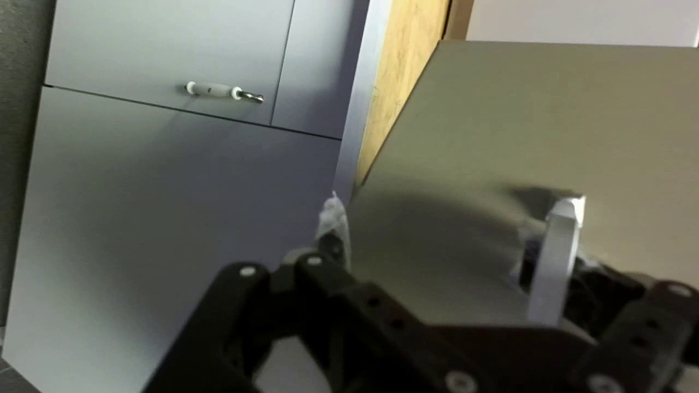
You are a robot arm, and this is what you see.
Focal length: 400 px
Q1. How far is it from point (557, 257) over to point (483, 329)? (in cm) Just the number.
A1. 5.6

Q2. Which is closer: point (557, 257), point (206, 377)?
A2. point (206, 377)

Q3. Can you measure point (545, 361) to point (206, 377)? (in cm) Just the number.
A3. 6.9

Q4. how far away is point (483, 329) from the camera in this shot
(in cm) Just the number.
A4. 9.5

